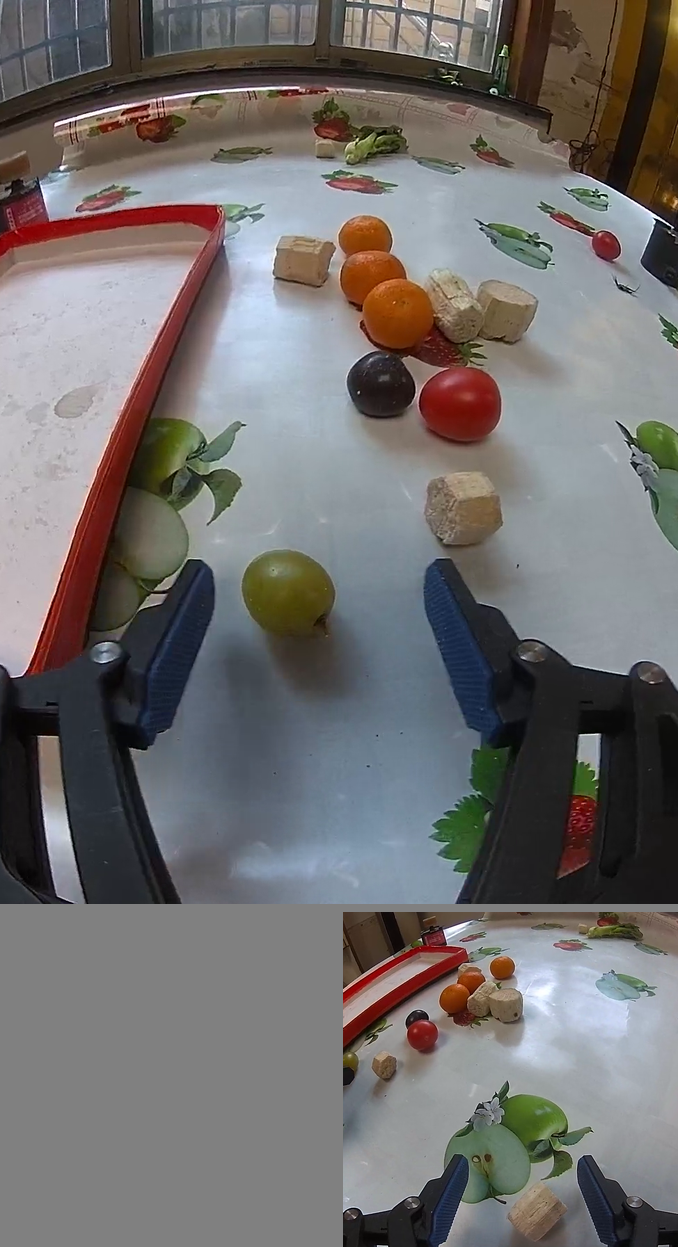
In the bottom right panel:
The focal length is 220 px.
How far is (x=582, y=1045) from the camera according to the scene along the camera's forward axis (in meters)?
0.191

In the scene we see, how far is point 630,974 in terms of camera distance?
0.276 meters

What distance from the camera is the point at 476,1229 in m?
0.110

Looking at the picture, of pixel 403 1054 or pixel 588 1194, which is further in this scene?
pixel 403 1054

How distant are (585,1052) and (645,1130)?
0.084 metres

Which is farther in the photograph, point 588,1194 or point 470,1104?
point 470,1104

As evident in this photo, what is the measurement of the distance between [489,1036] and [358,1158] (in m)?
0.166

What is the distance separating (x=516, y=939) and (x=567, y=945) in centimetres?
11.9

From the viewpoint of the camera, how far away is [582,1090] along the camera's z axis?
0.161 m

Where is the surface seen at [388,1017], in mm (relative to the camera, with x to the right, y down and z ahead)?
(-176, -92, 279)

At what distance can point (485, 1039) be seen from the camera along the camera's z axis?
21.2cm

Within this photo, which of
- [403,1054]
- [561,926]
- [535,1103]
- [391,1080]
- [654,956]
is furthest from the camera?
[561,926]

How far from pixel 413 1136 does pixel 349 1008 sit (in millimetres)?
377

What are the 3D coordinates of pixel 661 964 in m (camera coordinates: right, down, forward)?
(0.281, -0.231, 0.310)

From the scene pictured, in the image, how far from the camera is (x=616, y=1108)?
0.147 metres

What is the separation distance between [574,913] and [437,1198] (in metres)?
0.711

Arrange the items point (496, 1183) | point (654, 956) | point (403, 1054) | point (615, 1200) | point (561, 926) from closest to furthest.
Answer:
point (615, 1200) → point (496, 1183) → point (403, 1054) → point (654, 956) → point (561, 926)

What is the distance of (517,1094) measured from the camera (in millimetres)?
167

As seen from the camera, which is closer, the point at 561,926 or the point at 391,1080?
the point at 391,1080

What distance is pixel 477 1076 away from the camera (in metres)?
0.183

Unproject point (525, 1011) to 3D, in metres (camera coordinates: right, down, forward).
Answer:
(0.016, -0.073, 0.232)

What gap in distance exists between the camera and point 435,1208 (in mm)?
71

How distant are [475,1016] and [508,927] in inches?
17.70
